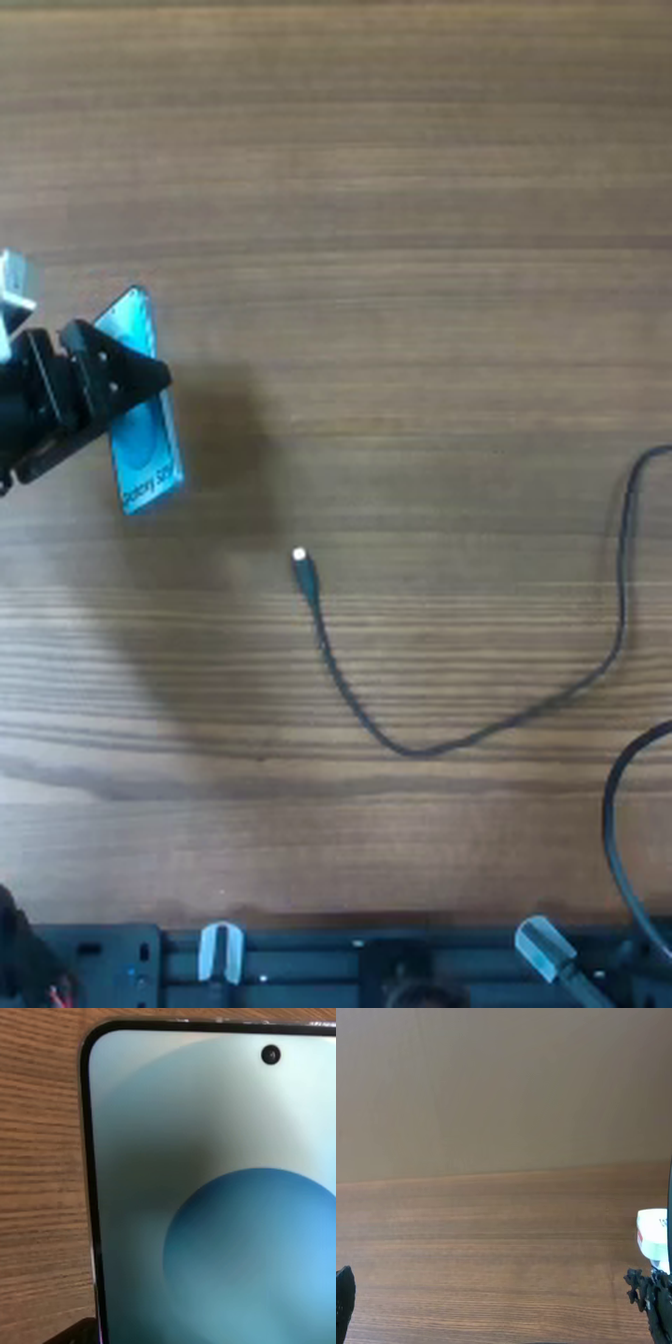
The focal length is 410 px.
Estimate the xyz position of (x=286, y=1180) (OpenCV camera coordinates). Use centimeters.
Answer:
(2.2, 0.1, 7.6)

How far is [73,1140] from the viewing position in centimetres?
16.2

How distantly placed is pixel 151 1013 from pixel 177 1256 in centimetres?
12.4

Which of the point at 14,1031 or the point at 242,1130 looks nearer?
the point at 242,1130

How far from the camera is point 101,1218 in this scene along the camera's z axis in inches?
3.39

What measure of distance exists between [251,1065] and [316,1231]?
0.034 metres

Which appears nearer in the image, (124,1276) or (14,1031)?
(124,1276)

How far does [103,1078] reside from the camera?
8.0cm

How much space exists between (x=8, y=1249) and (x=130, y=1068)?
0.098m

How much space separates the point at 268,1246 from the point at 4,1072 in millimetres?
107

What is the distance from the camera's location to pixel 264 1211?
7.8 cm

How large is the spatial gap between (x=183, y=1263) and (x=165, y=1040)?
43 millimetres

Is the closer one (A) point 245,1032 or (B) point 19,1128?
(A) point 245,1032

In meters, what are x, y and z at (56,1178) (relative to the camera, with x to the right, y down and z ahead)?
(-0.038, 0.001, 0.160)

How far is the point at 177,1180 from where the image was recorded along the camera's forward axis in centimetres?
8.1

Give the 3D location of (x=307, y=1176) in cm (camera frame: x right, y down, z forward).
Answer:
(2.6, 0.0, 7.5)

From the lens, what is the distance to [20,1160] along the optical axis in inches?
5.99

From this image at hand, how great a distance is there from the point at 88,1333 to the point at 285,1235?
47 mm

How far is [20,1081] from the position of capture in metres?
0.150

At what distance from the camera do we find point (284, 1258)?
0.259 ft

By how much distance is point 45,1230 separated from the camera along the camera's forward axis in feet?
0.523
